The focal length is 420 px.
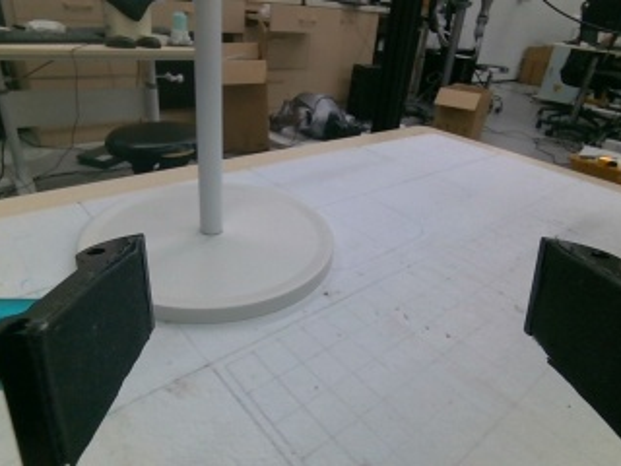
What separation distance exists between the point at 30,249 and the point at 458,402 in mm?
329

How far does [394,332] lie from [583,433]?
11.4cm

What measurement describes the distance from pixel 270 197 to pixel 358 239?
4.02 inches

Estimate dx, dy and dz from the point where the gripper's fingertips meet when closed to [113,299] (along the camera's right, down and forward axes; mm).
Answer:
(-42, 5, -38)

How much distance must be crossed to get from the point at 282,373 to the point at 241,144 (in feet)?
7.77

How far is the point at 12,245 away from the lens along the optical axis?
0.33m

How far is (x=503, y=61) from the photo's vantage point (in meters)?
4.74

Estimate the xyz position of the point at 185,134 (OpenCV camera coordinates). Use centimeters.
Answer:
(-38.3, -30.0, 127.5)

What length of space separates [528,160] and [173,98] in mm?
2414

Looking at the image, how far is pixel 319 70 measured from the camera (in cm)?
326.9

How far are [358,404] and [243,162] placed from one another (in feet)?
1.25

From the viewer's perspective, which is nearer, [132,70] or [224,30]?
[132,70]

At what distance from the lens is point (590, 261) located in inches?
3.16

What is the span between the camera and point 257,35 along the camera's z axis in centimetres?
280.2

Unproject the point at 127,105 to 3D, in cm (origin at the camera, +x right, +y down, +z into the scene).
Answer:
(-84.5, -58.6, 190.8)

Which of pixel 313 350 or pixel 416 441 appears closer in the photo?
pixel 416 441

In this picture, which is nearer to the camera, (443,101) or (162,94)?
(162,94)

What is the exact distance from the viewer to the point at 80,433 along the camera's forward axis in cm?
6.3

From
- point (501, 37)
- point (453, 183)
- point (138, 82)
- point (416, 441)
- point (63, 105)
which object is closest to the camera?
point (416, 441)

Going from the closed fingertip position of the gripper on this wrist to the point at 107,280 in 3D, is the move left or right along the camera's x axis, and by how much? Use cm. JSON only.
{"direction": "left", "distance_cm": 4.2}

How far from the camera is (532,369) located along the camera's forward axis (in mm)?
268

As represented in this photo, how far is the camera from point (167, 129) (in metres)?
1.32

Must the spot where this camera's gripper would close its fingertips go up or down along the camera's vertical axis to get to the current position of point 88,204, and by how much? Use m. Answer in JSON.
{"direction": "up", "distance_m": 0.035}

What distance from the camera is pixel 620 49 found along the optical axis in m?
3.36

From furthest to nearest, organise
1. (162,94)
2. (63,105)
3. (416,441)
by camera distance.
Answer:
(162,94) > (63,105) > (416,441)

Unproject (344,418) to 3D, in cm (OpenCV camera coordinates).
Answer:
(1.8, 9.8, 22.3)

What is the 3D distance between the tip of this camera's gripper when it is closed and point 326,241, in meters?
0.25
